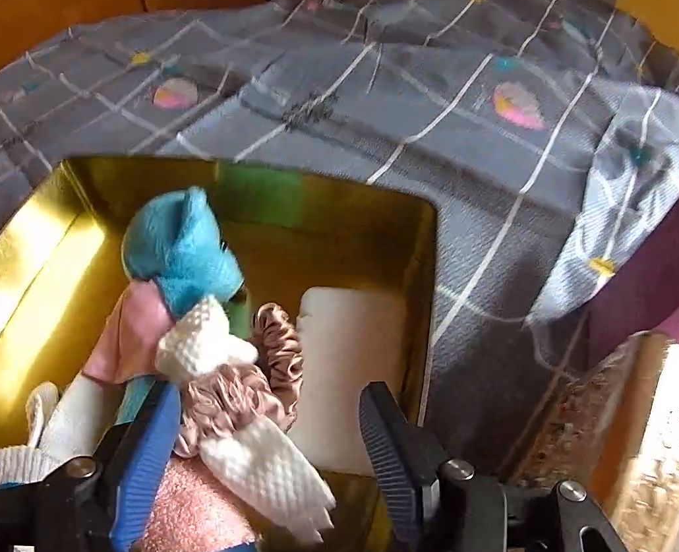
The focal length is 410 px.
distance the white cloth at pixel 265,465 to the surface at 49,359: 17.5 cm
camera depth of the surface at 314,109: 36.0 cm
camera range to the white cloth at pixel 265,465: 14.4 cm
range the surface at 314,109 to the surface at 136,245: 23.2 cm
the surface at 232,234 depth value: 26.8 cm
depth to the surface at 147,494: 7.7 cm
